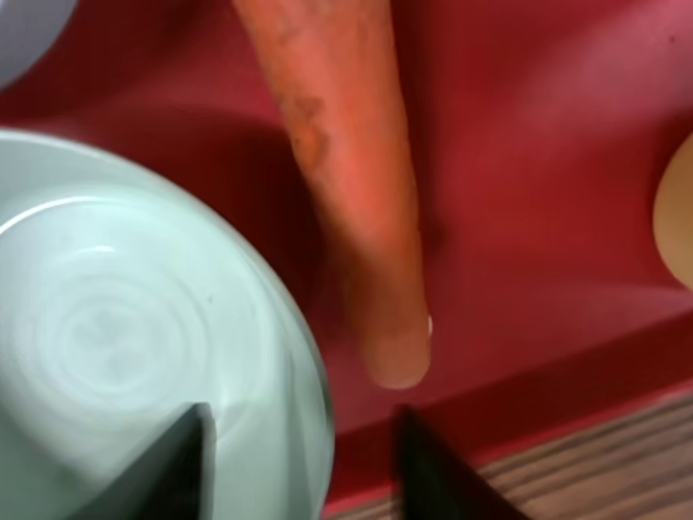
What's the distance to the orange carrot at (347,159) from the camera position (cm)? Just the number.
10.2
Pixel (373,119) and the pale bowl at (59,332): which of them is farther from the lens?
pale bowl at (59,332)
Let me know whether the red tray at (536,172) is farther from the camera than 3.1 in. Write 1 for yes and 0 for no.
1
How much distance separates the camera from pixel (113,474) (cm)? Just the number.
13.5
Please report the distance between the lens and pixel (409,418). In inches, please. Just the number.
3.4
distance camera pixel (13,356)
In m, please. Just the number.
0.121
